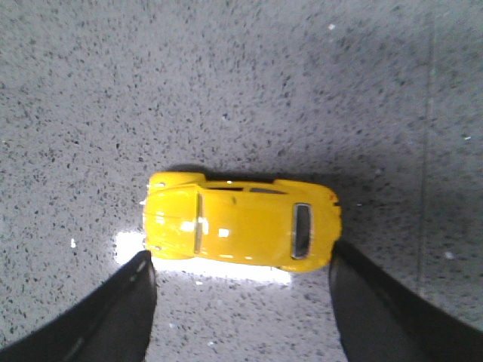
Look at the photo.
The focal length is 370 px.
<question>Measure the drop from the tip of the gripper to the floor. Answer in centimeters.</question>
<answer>Approximately 9.3 centimeters</answer>
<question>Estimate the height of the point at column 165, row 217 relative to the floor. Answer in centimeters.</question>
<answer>Approximately 2.6 centimeters</answer>
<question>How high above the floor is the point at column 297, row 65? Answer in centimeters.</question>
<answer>Approximately 0.0 centimeters</answer>
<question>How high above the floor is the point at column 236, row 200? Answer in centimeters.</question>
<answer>Approximately 3.6 centimeters</answer>
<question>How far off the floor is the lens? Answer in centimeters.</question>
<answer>Approximately 20.9 centimeters</answer>
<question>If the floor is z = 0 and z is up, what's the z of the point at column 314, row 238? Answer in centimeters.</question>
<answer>Approximately 2.8 centimeters</answer>
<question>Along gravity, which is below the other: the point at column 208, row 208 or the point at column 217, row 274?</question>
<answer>The point at column 217, row 274</answer>
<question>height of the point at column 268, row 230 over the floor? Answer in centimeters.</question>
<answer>Approximately 3.6 centimeters</answer>
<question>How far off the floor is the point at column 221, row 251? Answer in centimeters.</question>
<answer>Approximately 3.5 centimeters</answer>
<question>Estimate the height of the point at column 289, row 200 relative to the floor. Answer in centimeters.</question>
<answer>Approximately 3.2 centimeters</answer>
